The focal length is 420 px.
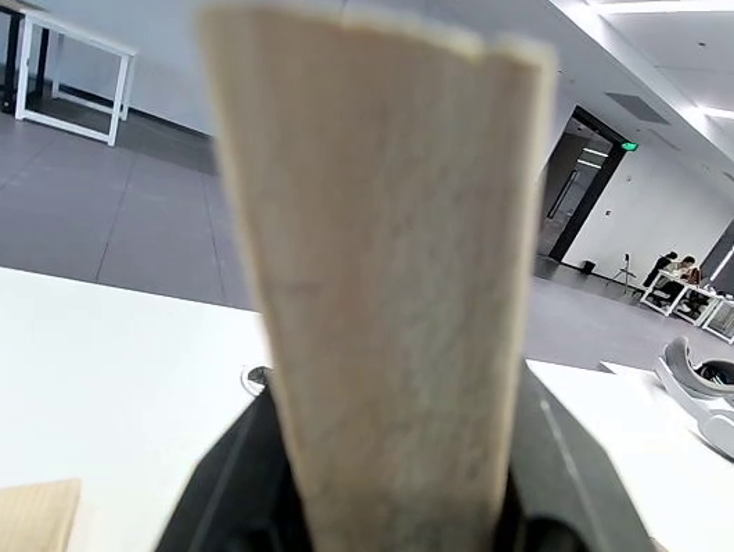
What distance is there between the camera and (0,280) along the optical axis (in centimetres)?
37.1

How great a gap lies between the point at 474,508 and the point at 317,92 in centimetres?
5.4

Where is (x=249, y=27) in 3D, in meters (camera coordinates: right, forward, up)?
(-0.011, 0.044, 0.024)

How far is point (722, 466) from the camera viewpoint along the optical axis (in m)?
0.653

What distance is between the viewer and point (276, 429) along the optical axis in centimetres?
6.1

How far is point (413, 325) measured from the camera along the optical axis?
5.1 centimetres

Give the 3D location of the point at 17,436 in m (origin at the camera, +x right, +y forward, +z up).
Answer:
(-0.215, 0.251, -0.098)

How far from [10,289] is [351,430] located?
0.439 metres

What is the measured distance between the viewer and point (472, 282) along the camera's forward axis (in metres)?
0.050

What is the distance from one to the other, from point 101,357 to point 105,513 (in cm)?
14.7

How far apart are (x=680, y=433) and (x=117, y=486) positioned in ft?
2.846

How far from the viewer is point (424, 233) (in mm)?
49

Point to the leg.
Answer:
(384, 312)

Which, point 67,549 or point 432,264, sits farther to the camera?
point 67,549

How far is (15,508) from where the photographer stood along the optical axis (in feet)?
0.674

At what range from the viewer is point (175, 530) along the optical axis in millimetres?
52

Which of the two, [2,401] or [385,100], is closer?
[385,100]

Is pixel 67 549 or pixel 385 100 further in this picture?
pixel 67 549
